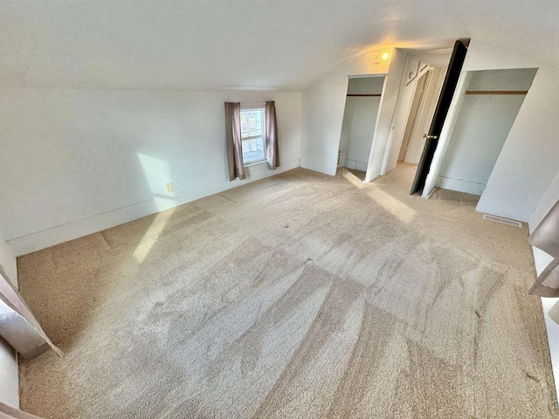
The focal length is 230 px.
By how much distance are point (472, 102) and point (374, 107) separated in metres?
1.46

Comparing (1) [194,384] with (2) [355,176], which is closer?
(1) [194,384]

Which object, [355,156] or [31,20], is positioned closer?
[31,20]

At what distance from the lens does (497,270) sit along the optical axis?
204 cm

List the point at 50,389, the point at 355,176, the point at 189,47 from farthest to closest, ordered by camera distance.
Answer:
the point at 355,176 → the point at 189,47 → the point at 50,389

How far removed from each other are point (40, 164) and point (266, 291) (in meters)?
2.40

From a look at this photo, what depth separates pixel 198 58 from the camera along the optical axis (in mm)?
2164

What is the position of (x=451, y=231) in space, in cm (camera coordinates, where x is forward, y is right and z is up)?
(261, 198, -26)

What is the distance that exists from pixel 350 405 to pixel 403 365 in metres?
0.41

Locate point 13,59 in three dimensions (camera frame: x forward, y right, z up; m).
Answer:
(1.57, -1.85, 1.04)

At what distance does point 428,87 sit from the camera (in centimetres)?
467

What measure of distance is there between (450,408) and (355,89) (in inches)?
184

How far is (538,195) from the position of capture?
104 inches

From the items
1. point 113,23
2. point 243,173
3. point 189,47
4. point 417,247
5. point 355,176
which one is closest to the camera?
point 113,23

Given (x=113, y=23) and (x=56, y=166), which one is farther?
(x=56, y=166)

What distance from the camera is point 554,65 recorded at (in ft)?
7.38

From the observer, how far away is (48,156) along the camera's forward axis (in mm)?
2131

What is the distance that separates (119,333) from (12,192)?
1.73 m

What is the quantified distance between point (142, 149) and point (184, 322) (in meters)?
2.10

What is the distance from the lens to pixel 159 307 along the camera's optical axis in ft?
5.55

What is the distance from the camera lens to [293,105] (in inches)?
168

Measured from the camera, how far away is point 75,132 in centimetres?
221

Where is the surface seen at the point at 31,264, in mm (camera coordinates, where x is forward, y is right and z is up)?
(2088, -2292, -503)
